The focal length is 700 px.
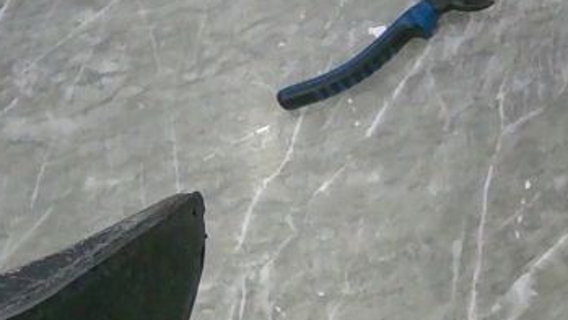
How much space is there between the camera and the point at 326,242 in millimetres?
426

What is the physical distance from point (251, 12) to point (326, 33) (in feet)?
0.176

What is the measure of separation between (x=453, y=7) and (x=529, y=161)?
0.108 metres

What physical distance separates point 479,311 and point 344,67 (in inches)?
6.52

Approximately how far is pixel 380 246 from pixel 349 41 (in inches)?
5.23

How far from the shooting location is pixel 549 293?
0.382 metres

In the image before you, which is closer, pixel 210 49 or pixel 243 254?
pixel 243 254

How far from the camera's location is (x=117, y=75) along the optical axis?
1.612 feet

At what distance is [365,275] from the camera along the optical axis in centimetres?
41.5

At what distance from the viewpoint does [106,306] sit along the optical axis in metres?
0.113

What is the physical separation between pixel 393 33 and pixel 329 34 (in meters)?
0.048

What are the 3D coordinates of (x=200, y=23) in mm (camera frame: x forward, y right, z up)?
(483, -52, 91)

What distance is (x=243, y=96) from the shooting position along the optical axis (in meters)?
0.463

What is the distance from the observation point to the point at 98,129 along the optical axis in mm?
486

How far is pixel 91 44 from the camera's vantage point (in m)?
0.502

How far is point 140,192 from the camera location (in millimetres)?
467

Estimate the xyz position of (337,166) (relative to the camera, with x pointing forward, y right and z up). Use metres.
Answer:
(0.435, 0.034, -0.004)

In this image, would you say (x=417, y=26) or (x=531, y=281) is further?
(x=417, y=26)

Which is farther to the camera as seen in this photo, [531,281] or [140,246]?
[531,281]

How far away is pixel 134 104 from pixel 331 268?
0.557 feet

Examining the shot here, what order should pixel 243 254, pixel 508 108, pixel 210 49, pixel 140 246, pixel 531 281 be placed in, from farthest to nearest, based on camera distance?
pixel 210 49 > pixel 243 254 > pixel 508 108 > pixel 531 281 > pixel 140 246

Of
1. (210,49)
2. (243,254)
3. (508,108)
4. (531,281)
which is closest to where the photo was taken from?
(531,281)

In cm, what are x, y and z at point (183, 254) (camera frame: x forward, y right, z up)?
(14.5, -1.9, -1.8)
